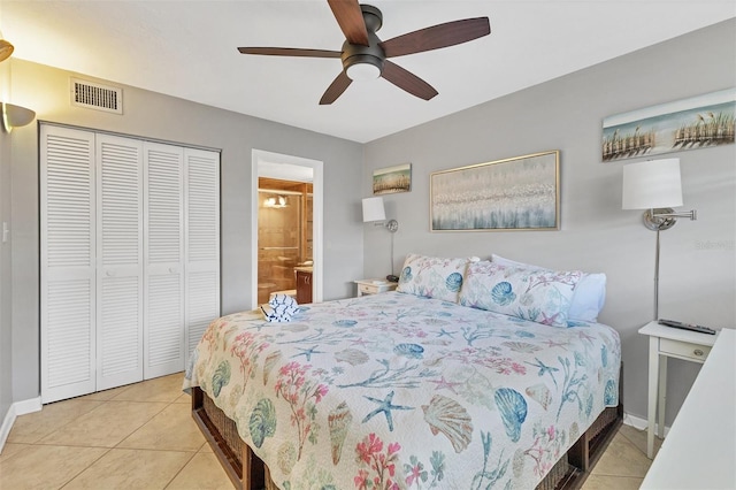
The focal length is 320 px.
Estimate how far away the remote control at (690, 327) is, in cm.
181.5
